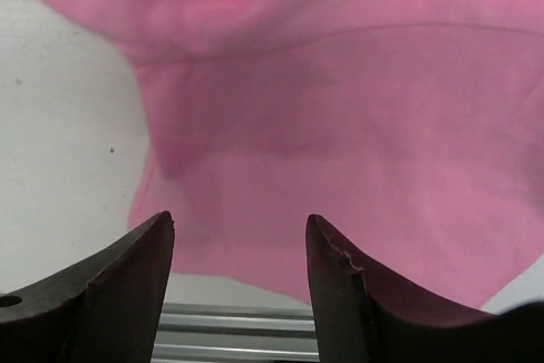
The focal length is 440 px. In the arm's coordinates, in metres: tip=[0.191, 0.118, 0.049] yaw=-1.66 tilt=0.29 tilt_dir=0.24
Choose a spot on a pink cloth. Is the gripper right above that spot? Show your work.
Pink cloth: pixel (388, 68)
Going straight down, the gripper lands at: (251, 162)
Offset right in the picture ≈ 0.048 m
Offset up in the picture ≈ 0.042 m
Picture right, in the arm's axes = (cos(yaw), sin(yaw)) = (cos(-1.66), sin(-1.66)) = (-0.089, -0.996)
Picture up, in the arm's axes = (-sin(yaw), cos(yaw)) = (0.996, -0.089)
Move = offset right · picture right + offset up · picture up = 0.048 · (-0.089, -0.996) + 0.042 · (0.996, -0.089) = (0.038, -0.052) m
New position = tip + move = (0.191, 0.118) + (0.038, -0.052) = (0.229, 0.066) m
Distance to move = √(0.038² + (-0.052)²) = 0.064 m
Lined up (within 0.02 m)? 0.064 ≥ 0.02, so no
